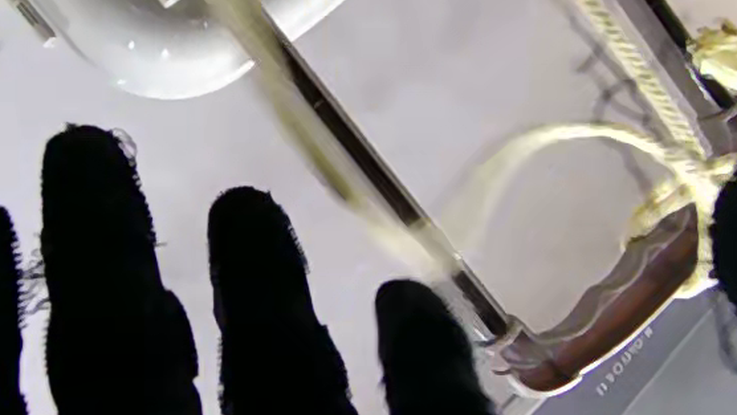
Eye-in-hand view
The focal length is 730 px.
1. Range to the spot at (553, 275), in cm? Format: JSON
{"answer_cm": 49.1}
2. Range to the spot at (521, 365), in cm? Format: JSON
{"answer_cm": 23.2}
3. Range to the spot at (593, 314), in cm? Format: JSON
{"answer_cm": 24.1}
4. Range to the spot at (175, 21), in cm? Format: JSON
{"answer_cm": 20.2}
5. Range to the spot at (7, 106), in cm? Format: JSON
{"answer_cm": 37.9}
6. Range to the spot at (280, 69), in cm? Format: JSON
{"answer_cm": 19.9}
